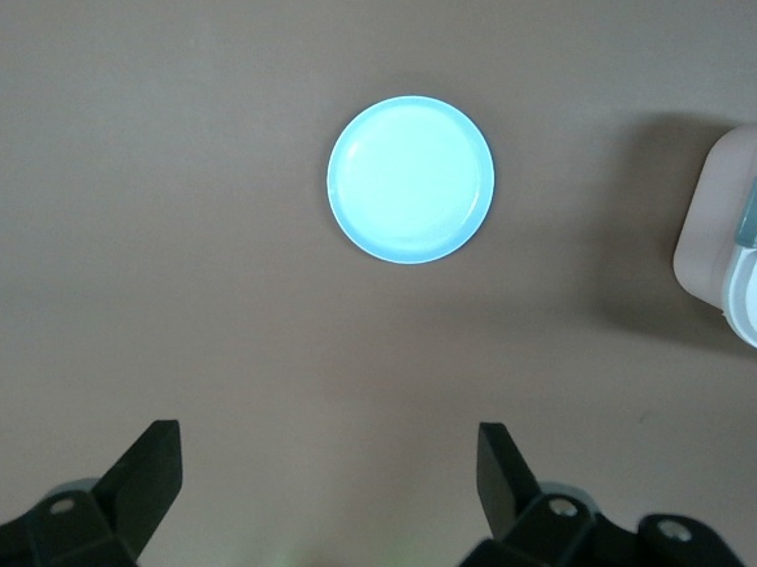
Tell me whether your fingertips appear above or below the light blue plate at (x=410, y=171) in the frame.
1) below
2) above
1

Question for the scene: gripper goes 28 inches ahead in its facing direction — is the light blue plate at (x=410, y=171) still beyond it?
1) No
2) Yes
1

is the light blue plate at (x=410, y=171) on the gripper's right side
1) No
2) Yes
2

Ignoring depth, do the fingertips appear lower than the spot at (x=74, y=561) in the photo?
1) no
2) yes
1

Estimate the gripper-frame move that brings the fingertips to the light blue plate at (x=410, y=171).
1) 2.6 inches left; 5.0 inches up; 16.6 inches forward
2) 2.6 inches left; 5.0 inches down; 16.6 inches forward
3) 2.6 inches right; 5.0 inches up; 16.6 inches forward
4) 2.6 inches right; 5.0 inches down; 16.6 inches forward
3

